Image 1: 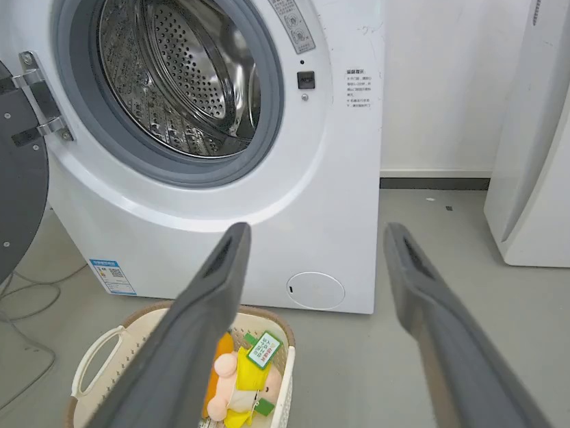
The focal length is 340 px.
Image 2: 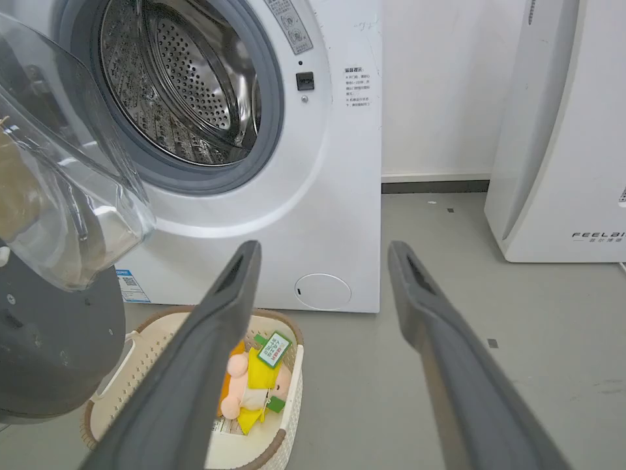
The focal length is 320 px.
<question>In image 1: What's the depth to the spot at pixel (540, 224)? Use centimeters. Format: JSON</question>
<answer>{"result_cm": 64.1}</answer>
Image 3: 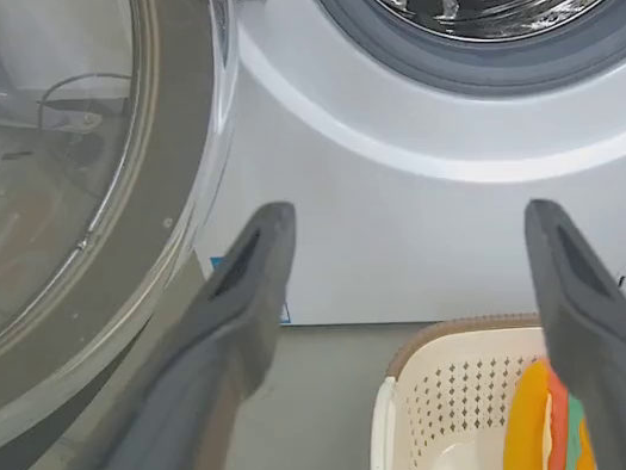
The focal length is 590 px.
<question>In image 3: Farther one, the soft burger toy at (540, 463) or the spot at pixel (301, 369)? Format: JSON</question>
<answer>{"result": "spot at pixel (301, 369)"}</answer>
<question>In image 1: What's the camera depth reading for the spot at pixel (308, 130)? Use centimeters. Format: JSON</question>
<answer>{"result_cm": 47.7}</answer>
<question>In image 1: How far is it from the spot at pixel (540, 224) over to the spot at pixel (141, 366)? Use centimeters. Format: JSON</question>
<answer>{"result_cm": 79.3}</answer>
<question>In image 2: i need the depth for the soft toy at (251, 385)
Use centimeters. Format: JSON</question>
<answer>{"result_cm": 50.8}</answer>
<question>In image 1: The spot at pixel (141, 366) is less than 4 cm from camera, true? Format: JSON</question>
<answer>{"result": false}</answer>
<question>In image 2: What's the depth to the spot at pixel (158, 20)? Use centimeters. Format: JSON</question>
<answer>{"result_cm": 65.1}</answer>
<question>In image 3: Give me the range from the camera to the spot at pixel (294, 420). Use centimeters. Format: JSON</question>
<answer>{"result_cm": 65.0}</answer>
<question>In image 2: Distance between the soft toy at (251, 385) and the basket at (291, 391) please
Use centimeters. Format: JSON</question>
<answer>{"result_cm": 12.0}</answer>
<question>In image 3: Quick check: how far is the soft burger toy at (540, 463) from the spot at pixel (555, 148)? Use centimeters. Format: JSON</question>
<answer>{"result_cm": 27.2}</answer>
